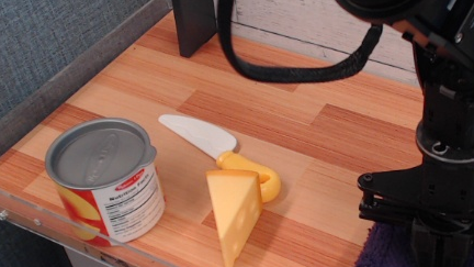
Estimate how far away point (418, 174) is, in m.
0.378
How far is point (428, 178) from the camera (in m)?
0.344
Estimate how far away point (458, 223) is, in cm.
37.3
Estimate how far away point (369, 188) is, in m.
0.372
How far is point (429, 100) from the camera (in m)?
0.317
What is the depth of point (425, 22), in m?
0.241
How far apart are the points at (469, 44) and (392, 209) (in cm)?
14.5
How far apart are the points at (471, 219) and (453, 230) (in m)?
0.021
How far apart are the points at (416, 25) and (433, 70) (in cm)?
8.0
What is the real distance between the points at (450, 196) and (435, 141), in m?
0.035
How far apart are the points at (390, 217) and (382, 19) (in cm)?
18.1
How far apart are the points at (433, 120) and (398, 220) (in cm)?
8.0
